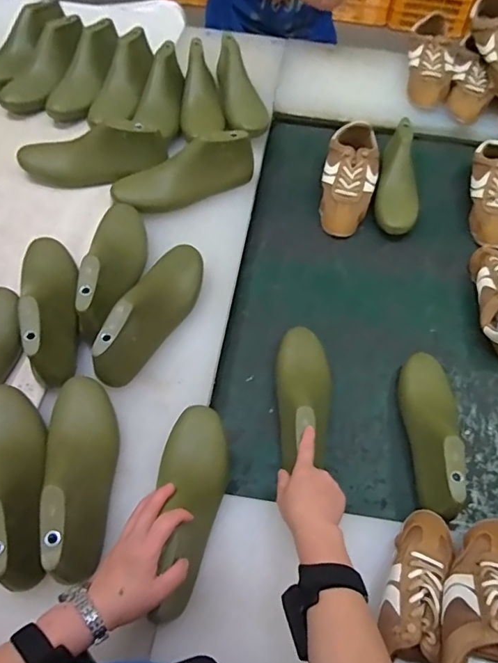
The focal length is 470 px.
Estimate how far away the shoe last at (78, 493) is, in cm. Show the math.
Opposite edges: (90, 378), (67, 585)
Physical size ~ 25.5 cm
Apparent size = sqrt((90 - 67)**2 + (585 - 378)**2) = 208 px
Distance = focal length * physical size / apparent size = 470 * 25.5 / 208 = 57.6 cm
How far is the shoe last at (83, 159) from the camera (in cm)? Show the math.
Opposite edges: (29, 175), (162, 137)
Physical size ~ 24.3 cm
Apparent size = sqrt((162 - 29)**2 + (175 - 137)**2) = 138 px
Distance = focal length * physical size / apparent size = 470 * 24.3 / 138 = 82.8 cm
